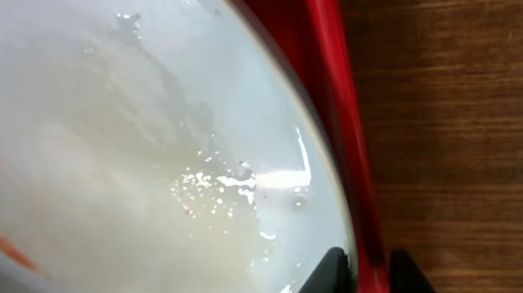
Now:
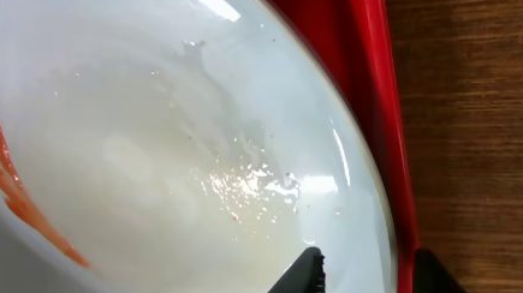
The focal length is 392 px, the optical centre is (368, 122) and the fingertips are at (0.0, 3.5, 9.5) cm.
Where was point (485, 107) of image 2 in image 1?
[451, 83]
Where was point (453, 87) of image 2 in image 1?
[416, 61]
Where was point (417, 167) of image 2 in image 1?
[381, 153]
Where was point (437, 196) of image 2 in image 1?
[403, 182]
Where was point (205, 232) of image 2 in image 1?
[158, 228]
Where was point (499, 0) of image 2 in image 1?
out of view
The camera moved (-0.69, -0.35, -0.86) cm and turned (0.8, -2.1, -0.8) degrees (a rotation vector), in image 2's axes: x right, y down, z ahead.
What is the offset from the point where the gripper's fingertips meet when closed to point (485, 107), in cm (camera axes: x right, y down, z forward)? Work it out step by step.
Same point in image 1: (451, 83)
Lens distortion: small
With the camera's turn undone = (451, 83) rotated by (-0.8, 2.1, 0.8) degrees = (467, 89)
Shift in x = 467 - 485 = -18 px
Pixels from centre = 467 - 368 = 99 px
Depth = (focal length * move right - pixels from centre * move ahead) / shift = (392 * (-0.69) - 99 * (-0.86)) / (-18) = (-270.48 - (-85.14)) / (-18) = -185.34 / (-18) = 10.3 cm
Right of the camera = (x - centre x) * depth / focal length = (485 - 368) * 10.3 / 392 = 3.1 cm
Down from the camera = (y - centre y) * depth / focal length = (107 - 122) * 10.3 / 392 = -0.4 cm
From the fingertips = (right, down, depth) - fingertips = (3.1, -0.4, 10.3) - (0.0, 3.5, 9.5) = (3.1, -3.9, 0.8) cm
Would the fingertips close on that exact spot? no
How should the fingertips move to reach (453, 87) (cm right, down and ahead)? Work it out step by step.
Same point in image 1: (416, 61)
Lens distortion: small
With the camera's turn undone = (416, 61) rotated by (-0.8, 2.1, 0.8) degrees = (431, 67)
Shift in x = 431 - 453 = -22 px
Pixels from centre = 431 - 368 = 63 px
Depth = (focal length * move right - pixels from centre * move ahead) / shift = (392 * (-0.69) - 63 * (-0.86)) / (-22) = (-270.48 - (-54.18)) / (-22) = -216.3 / (-22) = 9.8 cm
Right of the camera = (x - centre x) * depth / focal length = (453 - 368) * 9.8 / 392 = 2.1 cm
Down from the camera = (y - centre y) * depth / focal length = (87 - 122) * 9.8 / 392 = -0.9 cm
From the fingertips = (right, down, depth) - fingertips = (2.1, -0.9, 9.8) - (0.0, 3.5, 9.5) = (2.1, -4.4, 0.3) cm
Would the fingertips close on that exact spot? no
